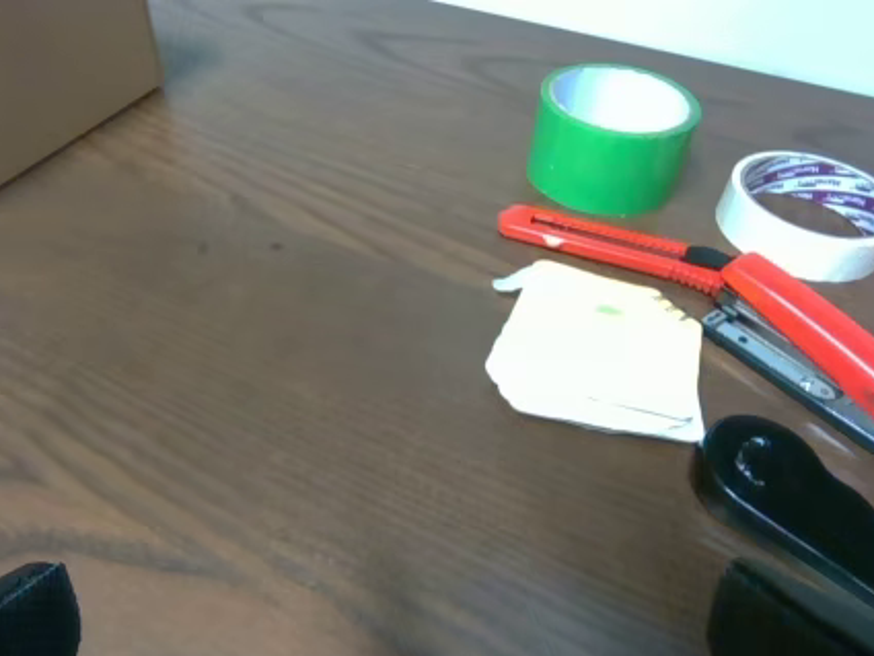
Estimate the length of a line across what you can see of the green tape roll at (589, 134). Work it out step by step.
True size ≈ 8.0 cm
Edges: (536, 128), (684, 153)
Apparent size = √((684 - 536)² + (153 - 128)²) = 150 px
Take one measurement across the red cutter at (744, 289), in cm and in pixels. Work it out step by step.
True size ≈ 4.2 cm
Edges: (715, 340), (764, 257)
Apparent size = √((764 - 715)² + (340 - 257)²) = 96 px
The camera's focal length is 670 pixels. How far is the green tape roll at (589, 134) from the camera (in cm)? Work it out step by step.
Depth = focal length · true size / apparent size = 670 · 8.0 / 150 = 35.7 cm
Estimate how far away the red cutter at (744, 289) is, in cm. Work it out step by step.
Depth = focal length · true size / apparent size = 670 · 4.2 / 96 = 29.3 cm
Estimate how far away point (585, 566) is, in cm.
23.5
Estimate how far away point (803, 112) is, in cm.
47.4
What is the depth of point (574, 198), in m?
0.38
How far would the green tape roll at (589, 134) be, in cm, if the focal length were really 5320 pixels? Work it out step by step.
Depth = focal length · true size / apparent size = 5320 · 8.0 / 150 = 283.7 cm
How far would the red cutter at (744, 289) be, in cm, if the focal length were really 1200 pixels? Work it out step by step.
Depth = focal length · true size / apparent size = 1200 · 4.2 / 96 = 52.5 cm
